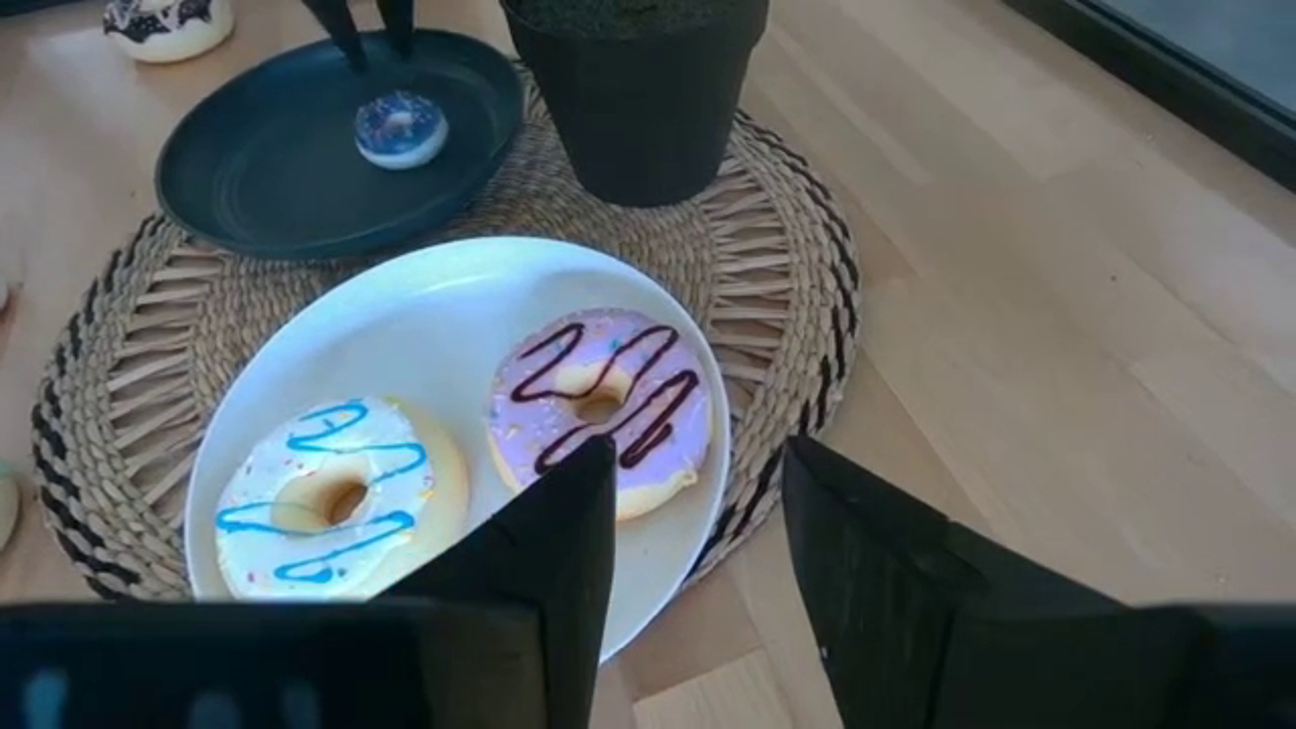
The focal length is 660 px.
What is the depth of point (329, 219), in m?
0.341
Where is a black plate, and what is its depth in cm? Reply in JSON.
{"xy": [272, 189], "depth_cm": 35.5}
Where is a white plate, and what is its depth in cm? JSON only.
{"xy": [408, 335], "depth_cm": 29.3}
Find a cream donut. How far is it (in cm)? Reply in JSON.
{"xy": [345, 499], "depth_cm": 23.1}
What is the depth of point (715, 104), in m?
0.297
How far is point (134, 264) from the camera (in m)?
0.343
